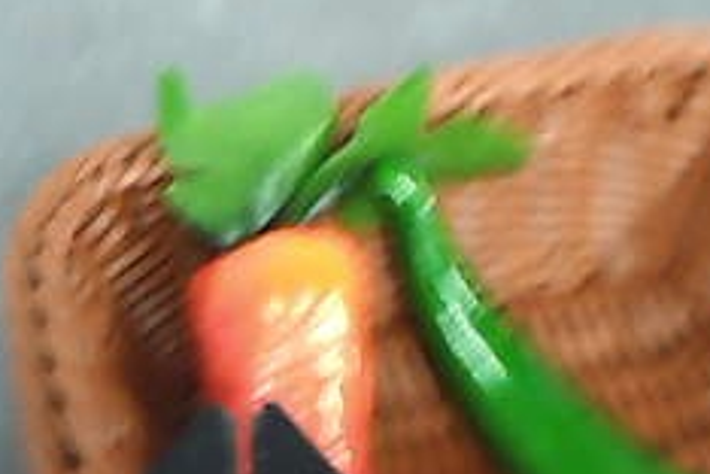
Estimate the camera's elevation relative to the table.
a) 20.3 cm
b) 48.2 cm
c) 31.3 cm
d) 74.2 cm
c
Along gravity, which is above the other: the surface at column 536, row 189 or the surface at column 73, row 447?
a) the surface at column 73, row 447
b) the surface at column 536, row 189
a
